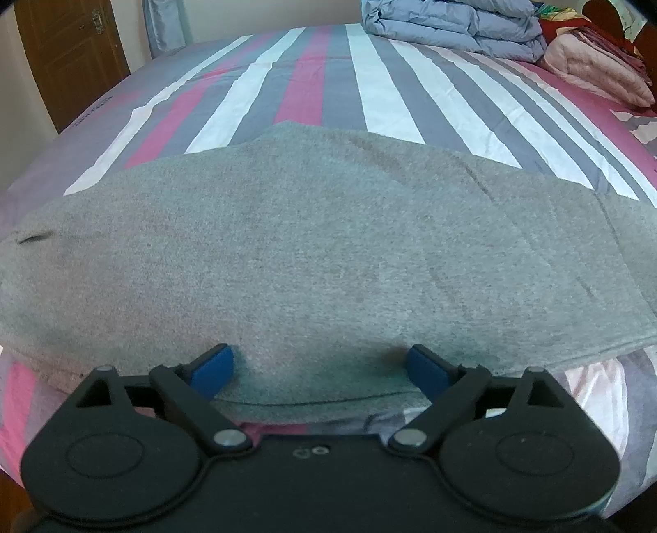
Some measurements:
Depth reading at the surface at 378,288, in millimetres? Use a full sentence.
The range from the camera to the surface at 378,288 is 172 mm.

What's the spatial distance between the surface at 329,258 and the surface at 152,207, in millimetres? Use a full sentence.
The direct distance between the surface at 329,258 and the surface at 152,207 works out to 161 mm.

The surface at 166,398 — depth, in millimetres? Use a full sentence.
The distance between the lens and the surface at 166,398 is 76 mm.

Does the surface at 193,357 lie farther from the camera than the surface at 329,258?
no

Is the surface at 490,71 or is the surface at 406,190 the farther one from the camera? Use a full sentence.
Of the two, the surface at 490,71 and the surface at 406,190, the farther is the surface at 490,71.

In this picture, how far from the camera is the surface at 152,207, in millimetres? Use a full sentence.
The surface at 152,207 appears at a camera distance of 224 mm.

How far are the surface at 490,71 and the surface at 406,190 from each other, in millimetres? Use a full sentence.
Taking depth into account, the surface at 490,71 and the surface at 406,190 are 534 mm apart.

